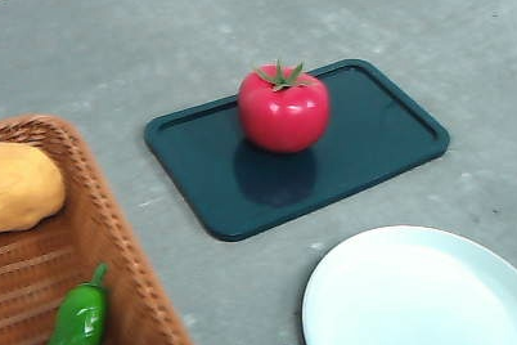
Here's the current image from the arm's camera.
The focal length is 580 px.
Guess how far the glossy red tomato is from the lens. Measure in centimetres. -> 50.3cm
Guess how far the pale grey plate is from the lens. Measure in centimetres. -> 43.1cm
Guess how far the brown wicker basket is from the lens. Measure in centimetres. -> 36.8cm
Guess how far the dark rectangular tray is from the lens. Measure in centimetres. -> 57.8cm
Quick check: the glossy red tomato wider than 20cm? -> nope
What is the distance between the brown wicker basket located at column 140, row 290 and the pale grey plate located at column 435, row 340, measured point to point in centimetres? -> 21.8cm
